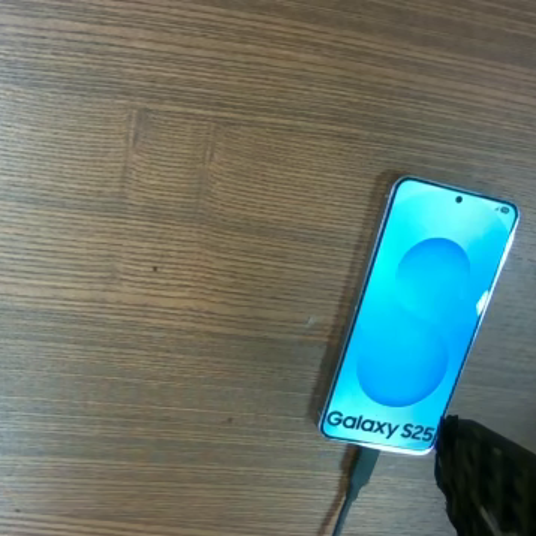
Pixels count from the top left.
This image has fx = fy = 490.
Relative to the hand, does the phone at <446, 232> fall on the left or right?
right
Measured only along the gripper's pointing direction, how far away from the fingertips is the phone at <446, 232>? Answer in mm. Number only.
157
